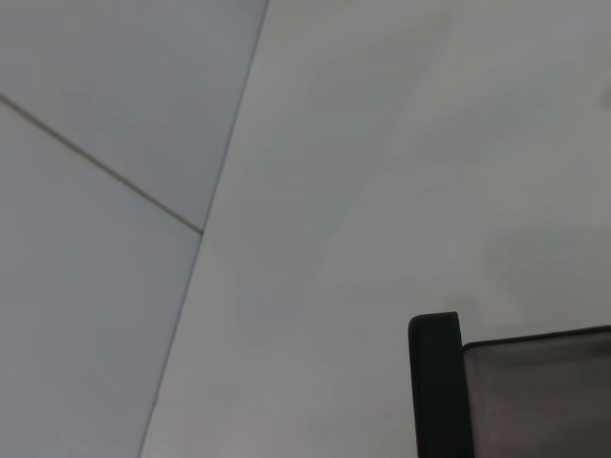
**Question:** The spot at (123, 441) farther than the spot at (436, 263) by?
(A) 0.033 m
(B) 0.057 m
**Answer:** B

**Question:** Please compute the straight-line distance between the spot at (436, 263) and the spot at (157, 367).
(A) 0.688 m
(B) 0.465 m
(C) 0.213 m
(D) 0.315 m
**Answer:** C

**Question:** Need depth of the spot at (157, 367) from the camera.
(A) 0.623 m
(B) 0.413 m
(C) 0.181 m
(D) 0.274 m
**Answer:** B

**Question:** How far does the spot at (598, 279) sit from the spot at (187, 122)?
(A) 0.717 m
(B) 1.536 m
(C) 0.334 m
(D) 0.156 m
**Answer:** C

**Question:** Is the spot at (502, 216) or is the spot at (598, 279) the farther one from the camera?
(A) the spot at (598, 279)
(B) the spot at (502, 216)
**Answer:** B

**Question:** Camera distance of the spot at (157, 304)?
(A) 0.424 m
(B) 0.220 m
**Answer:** A

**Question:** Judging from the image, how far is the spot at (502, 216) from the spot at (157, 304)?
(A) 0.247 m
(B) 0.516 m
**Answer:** A

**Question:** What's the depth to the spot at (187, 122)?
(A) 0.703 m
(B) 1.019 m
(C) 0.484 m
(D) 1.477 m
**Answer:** C

